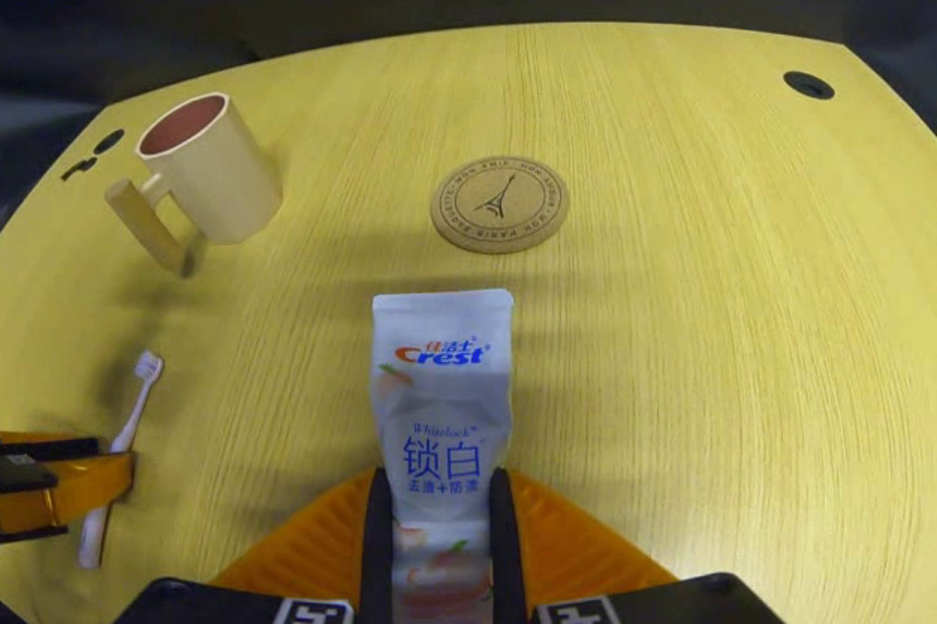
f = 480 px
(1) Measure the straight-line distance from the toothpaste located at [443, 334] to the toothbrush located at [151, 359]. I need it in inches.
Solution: around 9.4 in
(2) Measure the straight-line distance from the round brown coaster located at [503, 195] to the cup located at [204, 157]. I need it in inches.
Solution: around 8.1 in
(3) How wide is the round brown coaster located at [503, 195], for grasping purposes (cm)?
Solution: around 9.1 cm
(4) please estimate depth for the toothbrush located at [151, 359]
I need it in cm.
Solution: around 27.8 cm
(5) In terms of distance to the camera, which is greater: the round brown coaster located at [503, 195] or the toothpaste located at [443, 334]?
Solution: the round brown coaster
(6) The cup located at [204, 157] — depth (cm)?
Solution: around 28.6 cm
